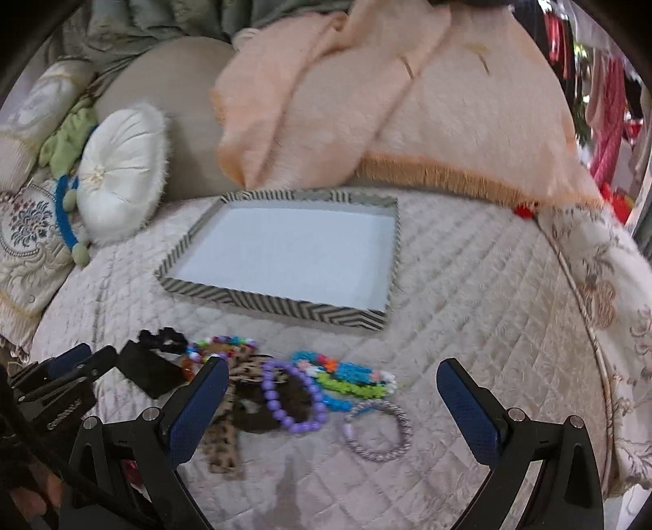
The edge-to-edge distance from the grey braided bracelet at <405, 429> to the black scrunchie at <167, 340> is 8 inches.
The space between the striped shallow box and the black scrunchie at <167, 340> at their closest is 2 inches.
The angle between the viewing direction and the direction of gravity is 47°.
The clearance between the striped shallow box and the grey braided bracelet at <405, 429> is 3 inches.
